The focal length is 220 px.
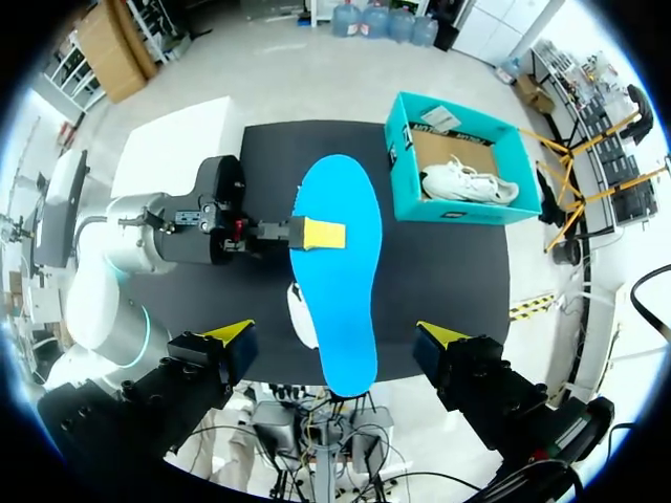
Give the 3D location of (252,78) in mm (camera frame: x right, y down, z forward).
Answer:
(-757, -1505, 1444)

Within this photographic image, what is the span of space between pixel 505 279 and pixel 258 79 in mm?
2180

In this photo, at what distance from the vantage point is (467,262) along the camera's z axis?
533mm

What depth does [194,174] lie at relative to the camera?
381 millimetres

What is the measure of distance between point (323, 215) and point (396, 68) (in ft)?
7.124

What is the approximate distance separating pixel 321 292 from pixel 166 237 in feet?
0.536

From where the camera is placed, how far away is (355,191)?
217 millimetres

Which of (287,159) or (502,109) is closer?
(287,159)

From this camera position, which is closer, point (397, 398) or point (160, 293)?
point (160, 293)

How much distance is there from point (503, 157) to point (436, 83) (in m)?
1.664

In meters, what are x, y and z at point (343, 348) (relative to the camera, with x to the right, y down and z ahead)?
(0.006, 0.104, 0.213)

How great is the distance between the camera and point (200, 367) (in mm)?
60

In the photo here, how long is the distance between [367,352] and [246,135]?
0.620m

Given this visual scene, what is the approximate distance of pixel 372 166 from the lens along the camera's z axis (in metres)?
0.552

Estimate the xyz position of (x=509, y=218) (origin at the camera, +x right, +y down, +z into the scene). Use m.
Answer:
(0.468, -0.078, 0.470)

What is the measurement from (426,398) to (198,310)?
150.5 centimetres

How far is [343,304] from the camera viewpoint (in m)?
0.208

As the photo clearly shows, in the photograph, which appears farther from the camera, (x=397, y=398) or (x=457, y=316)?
(x=397, y=398)

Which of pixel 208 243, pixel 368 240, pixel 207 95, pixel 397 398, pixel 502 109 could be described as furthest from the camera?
pixel 502 109

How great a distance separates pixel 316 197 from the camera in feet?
0.699

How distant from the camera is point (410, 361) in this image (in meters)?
0.496

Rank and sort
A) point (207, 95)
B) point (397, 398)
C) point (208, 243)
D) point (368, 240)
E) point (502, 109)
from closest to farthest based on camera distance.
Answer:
point (208, 243) < point (368, 240) < point (397, 398) < point (207, 95) < point (502, 109)

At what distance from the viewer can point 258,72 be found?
145.5 centimetres
